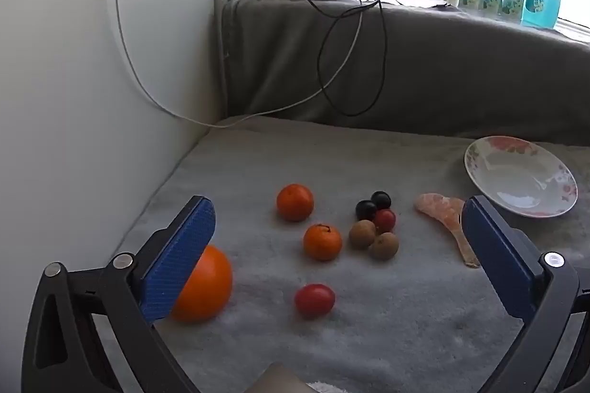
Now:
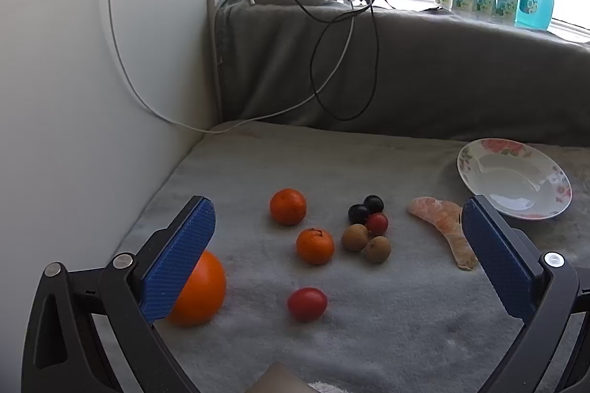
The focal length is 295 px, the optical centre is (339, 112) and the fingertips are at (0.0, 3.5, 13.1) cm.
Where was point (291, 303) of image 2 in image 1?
[298, 299]
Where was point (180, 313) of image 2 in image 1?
[183, 310]
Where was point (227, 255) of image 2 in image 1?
[232, 251]
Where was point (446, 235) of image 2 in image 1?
[453, 232]
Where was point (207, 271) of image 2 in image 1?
[213, 266]
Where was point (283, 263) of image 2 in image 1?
[290, 259]
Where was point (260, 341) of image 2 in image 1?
[265, 338]
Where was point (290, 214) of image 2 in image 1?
[297, 209]
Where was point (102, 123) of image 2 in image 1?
[106, 116]
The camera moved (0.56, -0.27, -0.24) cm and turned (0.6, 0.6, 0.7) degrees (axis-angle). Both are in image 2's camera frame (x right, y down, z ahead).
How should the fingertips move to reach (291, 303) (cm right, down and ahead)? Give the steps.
Match in image 1: (298, 299)
Lens distortion: too large to triangulate
Estimated depth ~ 19.4 cm
Right of the camera ~ -3.8 cm
Down from the camera ~ 15.0 cm
From the fingertips = (right, down, depth) - fingertips = (-3.8, 15.0, 19.4) - (0.0, 3.5, 13.1) = (-3.8, 11.5, 6.3) cm
If I closed now, would that point be between the fingertips? no
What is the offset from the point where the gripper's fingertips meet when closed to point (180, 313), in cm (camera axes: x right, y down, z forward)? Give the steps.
Match in image 1: (183, 310)
Lens distortion: too large to triangulate
Estimated depth ~ 15.5 cm
Right of the camera ~ -11.7 cm
Down from the camera ~ 14.8 cm
From the fingertips = (right, down, depth) - fingertips = (-11.7, 14.8, 15.5) - (0.0, 3.5, 13.1) = (-11.7, 11.3, 2.4) cm
If I closed now, would that point be between the fingertips? no
